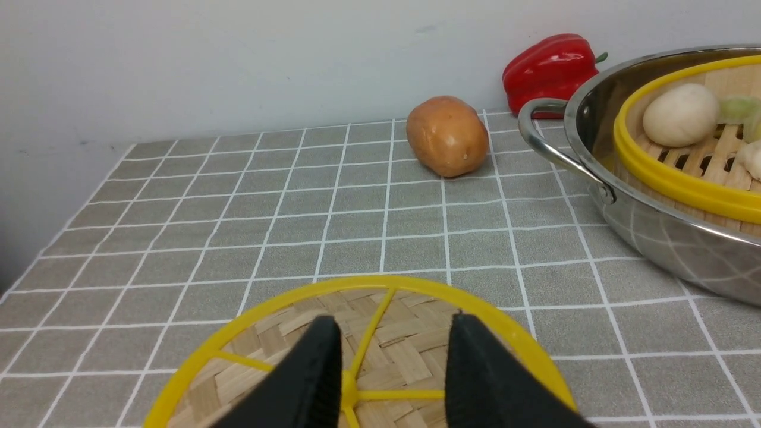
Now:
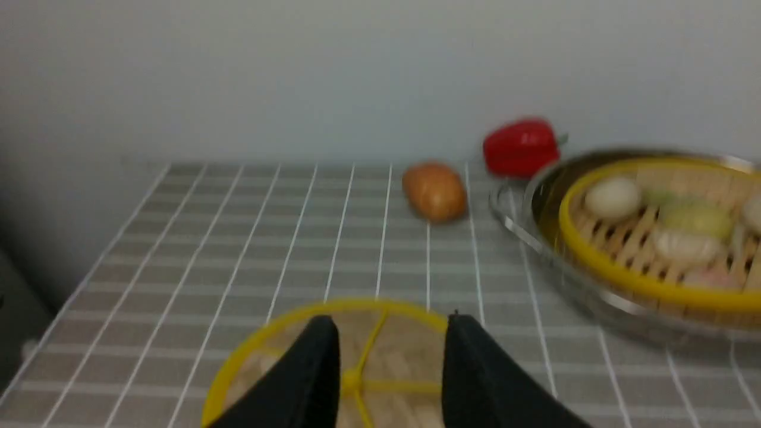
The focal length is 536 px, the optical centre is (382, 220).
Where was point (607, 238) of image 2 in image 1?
[680, 167]
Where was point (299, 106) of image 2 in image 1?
[274, 56]
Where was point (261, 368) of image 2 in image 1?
[218, 382]
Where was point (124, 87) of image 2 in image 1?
[67, 54]
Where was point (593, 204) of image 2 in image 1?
[657, 123]
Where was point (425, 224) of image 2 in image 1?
[439, 181]
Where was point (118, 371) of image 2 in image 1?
[42, 395]
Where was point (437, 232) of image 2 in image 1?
[453, 187]
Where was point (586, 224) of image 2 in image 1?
[650, 150]
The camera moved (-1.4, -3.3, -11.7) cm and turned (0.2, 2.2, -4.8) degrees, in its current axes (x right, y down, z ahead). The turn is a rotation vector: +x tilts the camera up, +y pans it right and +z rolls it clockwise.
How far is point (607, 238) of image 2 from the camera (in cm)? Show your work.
Same point in image 1: (680, 167)
Lens distortion: small
Corrected for the turn = (680, 167) rotated by (-0.2, -2.2, 4.8) degrees = (657, 194)
Parallax in x = 657 - 607 = 50 px
Pixels from centre = 657 - 382 = 275 px
Depth = (focal length * move right - pixels from centre * move ahead) / parallax = (536 * (-1.4) - 275 * (-11.7)) / 50 = (-750.4 - (-3217.5)) / 50 = 2467.1 / 50 = 49.3 cm
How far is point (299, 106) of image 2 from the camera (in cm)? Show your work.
Same point in image 1: (274, 56)
Lens distortion: small
Corrected for the turn = (274, 56) rotated by (-0.2, -2.2, 4.8) degrees = (267, 47)
Parallax in y = 47 - 106 = -59 px
Pixels from centre = 47 - 220 = -173 px
Depth = (focal length * move down - pixels from centre * move ahead) / parallax = (536 * (-3.3) - (-173) * (-11.7)) / (-59) = (-1768.8 - 2024.1) / (-59) = -3792.9 / (-59) = 64.3 cm
